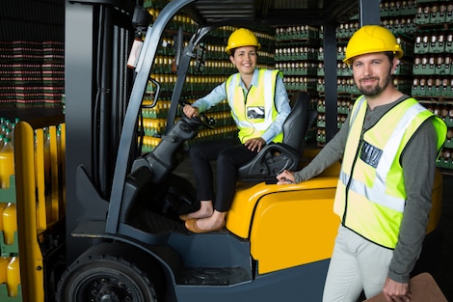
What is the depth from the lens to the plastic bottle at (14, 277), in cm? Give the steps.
Edge pixels: (13, 257), (13, 296)
Physical size across the view ~ 32.0 cm
Size in the image = 296 - 257 = 39 px
Focal length ~ 360 px
Distance = focal length * physical size / size in the image = 360 * 32.0 / 39 = 295.4 cm
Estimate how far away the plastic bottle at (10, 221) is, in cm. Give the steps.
Edge pixels: (8, 203), (10, 244)
Physical size across the view ~ 32.8 cm
Size in the image = sqrt((10 - 8)**2 + (244 - 203)**2) = 41 px
Distance = focal length * physical size / size in the image = 360 * 32.8 / 41 = 288.0 cm
